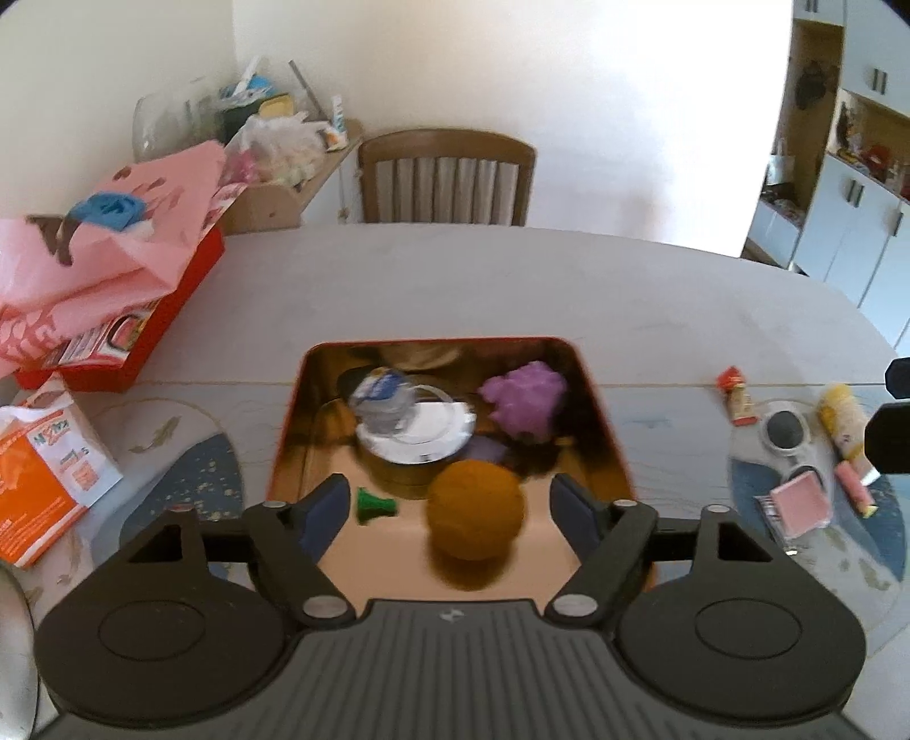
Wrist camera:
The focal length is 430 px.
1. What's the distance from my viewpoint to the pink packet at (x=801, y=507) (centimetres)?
22.9 centimetres
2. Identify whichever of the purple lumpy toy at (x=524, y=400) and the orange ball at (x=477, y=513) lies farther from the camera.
The purple lumpy toy
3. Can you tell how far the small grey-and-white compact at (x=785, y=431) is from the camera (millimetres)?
284 millimetres
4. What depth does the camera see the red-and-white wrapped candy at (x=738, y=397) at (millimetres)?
316 millimetres
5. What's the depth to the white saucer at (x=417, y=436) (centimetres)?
26.3 centimetres
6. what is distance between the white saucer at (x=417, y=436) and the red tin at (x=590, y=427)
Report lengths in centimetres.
10.7 centimetres
